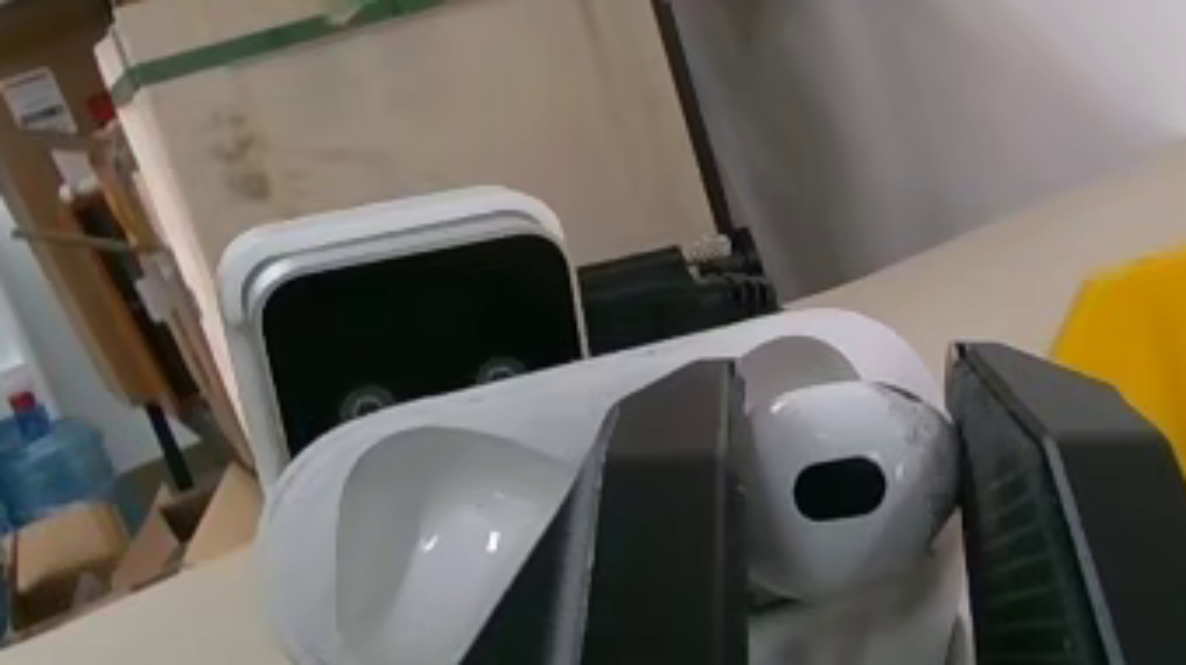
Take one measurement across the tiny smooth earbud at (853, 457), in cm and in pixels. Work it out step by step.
Actual size ≈ 1.3 cm
Opposite edges: (853, 383), (853, 582)
Apparent size = 582 - 383 = 199 px
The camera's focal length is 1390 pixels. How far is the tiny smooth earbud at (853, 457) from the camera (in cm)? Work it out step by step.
Distance from the camera = focal length × actual size / apparent size = 1390 × 1.3 / 199 = 9.1 cm
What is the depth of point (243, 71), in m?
0.973
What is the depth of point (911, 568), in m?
0.095
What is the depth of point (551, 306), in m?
0.206
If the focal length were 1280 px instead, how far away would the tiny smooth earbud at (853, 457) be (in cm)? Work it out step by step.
Distance from the camera = focal length × actual size / apparent size = 1280 × 1.3 / 199 = 8.4 cm
